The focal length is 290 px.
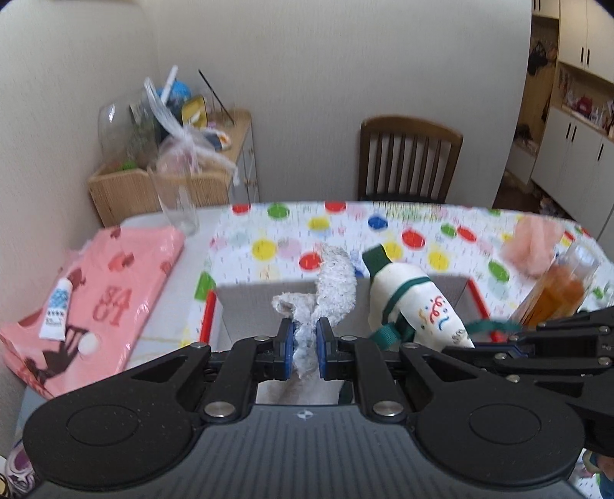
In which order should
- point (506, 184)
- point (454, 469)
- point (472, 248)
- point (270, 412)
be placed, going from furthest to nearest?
point (506, 184)
point (472, 248)
point (270, 412)
point (454, 469)

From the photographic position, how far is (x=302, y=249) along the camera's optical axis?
0.467m

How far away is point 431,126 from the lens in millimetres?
1003

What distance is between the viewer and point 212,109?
35.05 inches

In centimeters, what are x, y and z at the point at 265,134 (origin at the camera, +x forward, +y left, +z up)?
(106.3, 15.2, 47.9)

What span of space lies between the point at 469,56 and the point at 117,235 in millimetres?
1352

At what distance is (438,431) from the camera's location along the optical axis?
4.5 cm

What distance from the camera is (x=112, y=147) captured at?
498mm

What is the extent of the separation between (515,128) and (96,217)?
1.698 metres

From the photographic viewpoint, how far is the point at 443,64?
866 millimetres

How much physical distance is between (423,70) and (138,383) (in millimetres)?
1239

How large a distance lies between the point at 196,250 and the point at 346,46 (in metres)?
0.905

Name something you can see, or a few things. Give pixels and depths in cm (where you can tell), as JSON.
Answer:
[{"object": "bench", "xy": [409, 126], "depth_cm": 102.3}, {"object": "cluttered low cabinet", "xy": [230, 161]}, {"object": "orange-filled clear bottle", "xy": [556, 292]}, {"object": "wooden chair", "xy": [410, 159], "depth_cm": 114.2}, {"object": "clear drinking glass", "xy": [177, 204]}, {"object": "polka-dot tablecloth", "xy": [345, 230], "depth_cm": 50.1}]

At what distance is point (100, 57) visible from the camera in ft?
1.526

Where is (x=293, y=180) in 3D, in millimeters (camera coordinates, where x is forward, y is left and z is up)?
(1210, 45, 320)

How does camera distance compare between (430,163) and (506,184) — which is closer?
(430,163)

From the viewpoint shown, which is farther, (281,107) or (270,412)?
(281,107)

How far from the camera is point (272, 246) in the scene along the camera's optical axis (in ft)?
1.546
